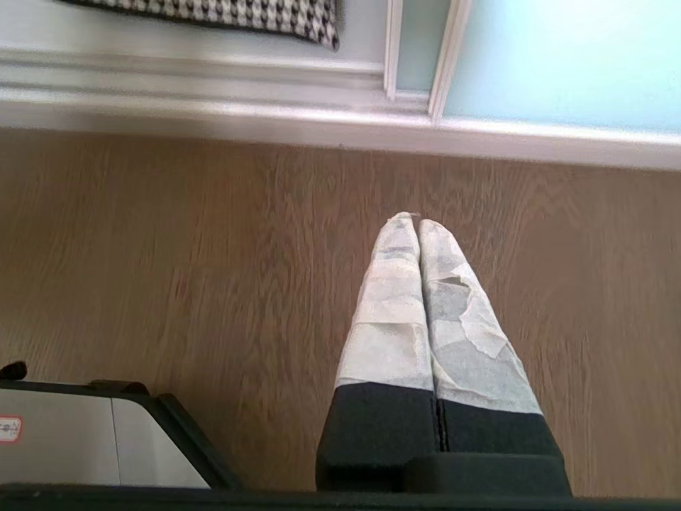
[request] Assess if the door @ (626, 64) is at a larger distance from the camera than the point at (195, 381).
A: No
B: Yes
[reply] A
[request] Compute the depth of the point at (584, 72) in camera coordinates.
A: 0.38 m
B: 0.79 m
C: 0.55 m
D: 1.13 m
[reply] C
[request] Give me the range from the camera to the point at (608, 256).
A: 0.38 m
B: 1.31 m
C: 0.70 m
[reply] C
[request] The point at (475, 52) is how far from the camera?
A: 0.53 m
B: 1.05 m
[reply] A
[request] Taking depth into account, what's the distance between the door @ (626, 64) and the point at (105, 281)?
A: 5.80 m
B: 0.78 m
C: 1.53 m
D: 2.98 m
[reply] B
[request] Out of the point at (613, 401) and the point at (181, 202), which is closer in?
A: the point at (181, 202)
B: the point at (613, 401)
[reply] B
[request] Work out how far the point at (105, 281) is from the camera's viewpoint.
A: 0.52 m
B: 0.73 m
[reply] B
